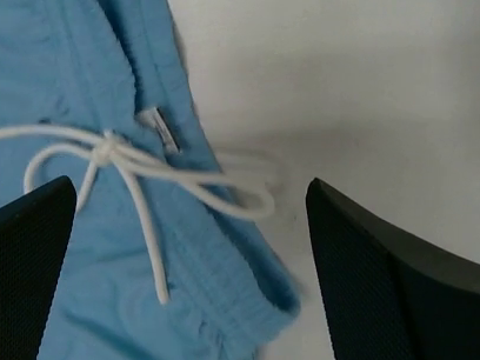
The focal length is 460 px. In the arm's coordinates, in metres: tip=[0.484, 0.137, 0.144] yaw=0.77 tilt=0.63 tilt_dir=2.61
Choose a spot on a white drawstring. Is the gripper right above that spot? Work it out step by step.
White drawstring: at (105, 150)
Going straight down, the gripper lands at: (240, 104)
Offset right in the image ≈ -0.077 m
Offset up in the image ≈ -0.026 m
Image right, in the arm's axes = (cos(yaw), sin(yaw)) = (cos(0.77), sin(0.77)) = (0.718, 0.696)
Image up, in the arm's axes = (-sin(yaw), cos(yaw)) = (-0.696, 0.718)
Move = offset right × image right + offset up × image up = -0.077 × (0.718, 0.696) + (-0.026) × (-0.696, 0.718) = (-0.037, -0.072) m
Target = tip + move = (0.484, 0.137) + (-0.037, -0.072) = (0.447, 0.065) m
Length of the move = √((-0.037)² + (-0.072)²) = 0.081 m
Lined up (within 0.02 m)? 0.081 ≥ 0.02, so no
